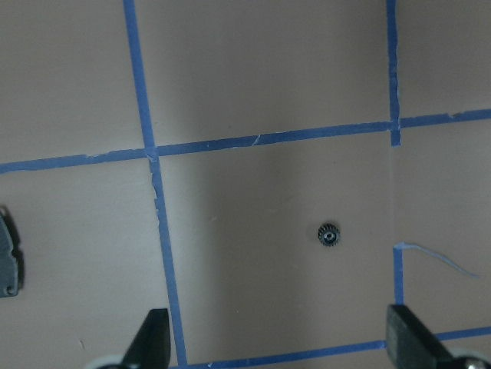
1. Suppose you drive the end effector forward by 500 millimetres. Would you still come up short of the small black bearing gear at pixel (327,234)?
No
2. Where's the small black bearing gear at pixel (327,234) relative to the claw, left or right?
Right
